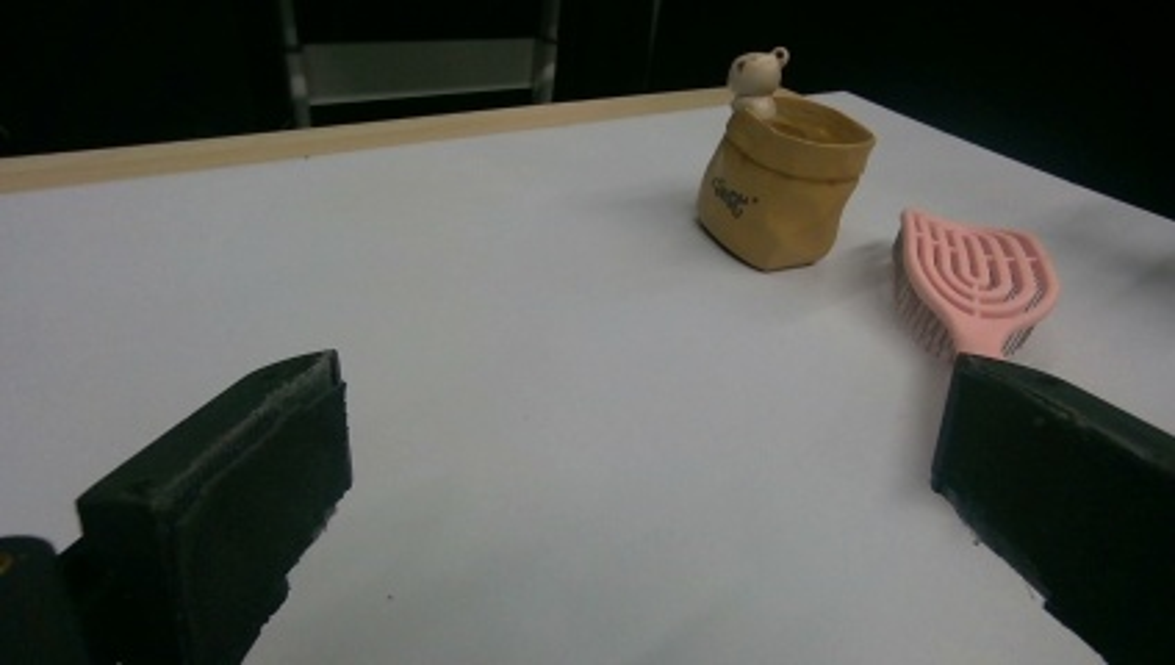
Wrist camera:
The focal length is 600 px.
### Taking x as the pixel column, increasing rightward, which object would argmin over x return: the tan pouch or the pink hairbrush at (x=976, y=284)?
The tan pouch.

### To carry something from the tan pouch over to the pink hairbrush, which direction in the camera image does the arm travel, right or left?
Right.

